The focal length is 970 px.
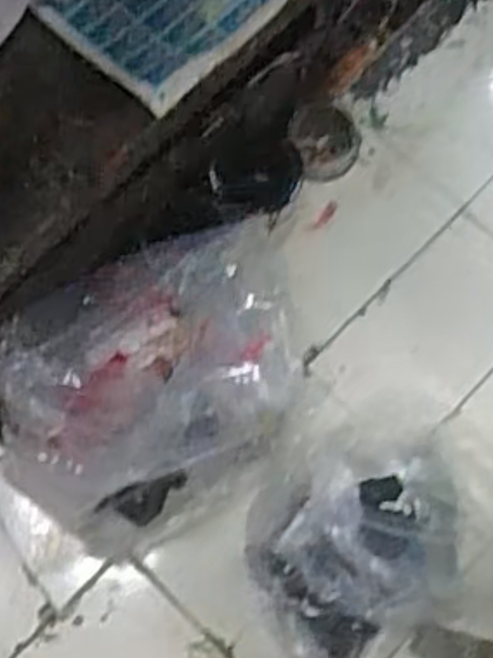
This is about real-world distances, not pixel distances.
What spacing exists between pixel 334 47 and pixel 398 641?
2.302 ft

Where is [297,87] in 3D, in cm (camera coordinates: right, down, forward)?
(6.2, -29.2, 115.5)

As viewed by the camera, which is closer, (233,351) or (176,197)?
(233,351)

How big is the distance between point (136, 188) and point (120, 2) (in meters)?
0.322

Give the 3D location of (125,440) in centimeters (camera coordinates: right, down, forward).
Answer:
(-11.7, 10.7, 94.8)

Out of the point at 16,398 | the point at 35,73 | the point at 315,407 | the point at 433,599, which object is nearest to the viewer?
the point at 35,73

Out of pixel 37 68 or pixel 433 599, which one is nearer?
pixel 37 68

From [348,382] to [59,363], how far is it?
0.375 metres

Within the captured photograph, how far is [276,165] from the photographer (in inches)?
47.52

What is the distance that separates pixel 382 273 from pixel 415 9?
1.197ft

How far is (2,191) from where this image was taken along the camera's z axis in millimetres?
781

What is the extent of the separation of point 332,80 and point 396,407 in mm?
413

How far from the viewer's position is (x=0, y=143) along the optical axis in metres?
0.773

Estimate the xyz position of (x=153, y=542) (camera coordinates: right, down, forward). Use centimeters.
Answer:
(-10.6, 24.2, 112.5)

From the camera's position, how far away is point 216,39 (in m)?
0.776

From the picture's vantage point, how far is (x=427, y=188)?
48.98 inches

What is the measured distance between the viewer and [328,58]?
118.1 cm

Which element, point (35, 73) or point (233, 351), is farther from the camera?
point (233, 351)

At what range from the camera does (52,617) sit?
3.649 ft

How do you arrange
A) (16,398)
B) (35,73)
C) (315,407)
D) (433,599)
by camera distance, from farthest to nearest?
(315,407)
(433,599)
(16,398)
(35,73)

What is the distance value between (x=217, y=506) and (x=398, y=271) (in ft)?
1.216

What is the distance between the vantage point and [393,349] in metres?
1.198

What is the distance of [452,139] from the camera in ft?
4.156
